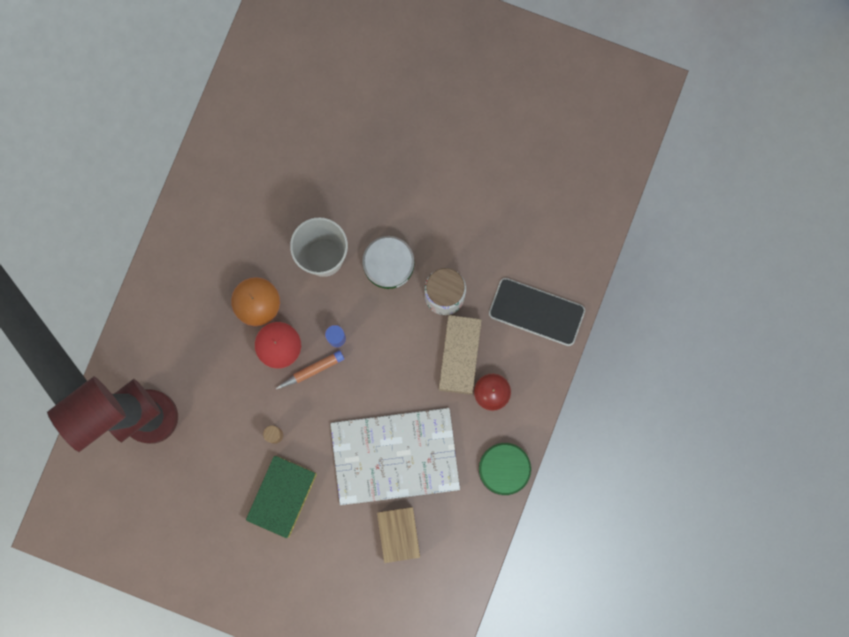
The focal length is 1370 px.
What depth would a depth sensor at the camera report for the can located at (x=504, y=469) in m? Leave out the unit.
2.21
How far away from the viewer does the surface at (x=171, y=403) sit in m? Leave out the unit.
2.22
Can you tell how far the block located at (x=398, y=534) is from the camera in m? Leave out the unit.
2.18
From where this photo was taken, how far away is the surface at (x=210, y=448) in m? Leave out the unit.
2.25
